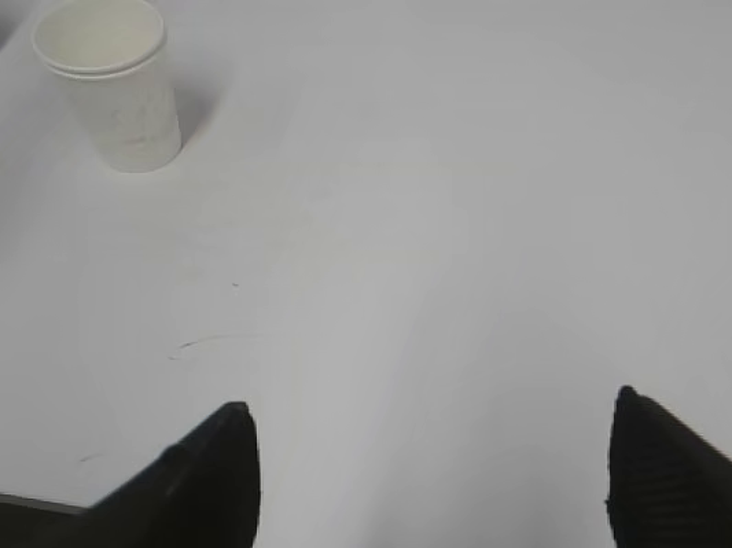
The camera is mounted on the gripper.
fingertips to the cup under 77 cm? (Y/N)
Y.
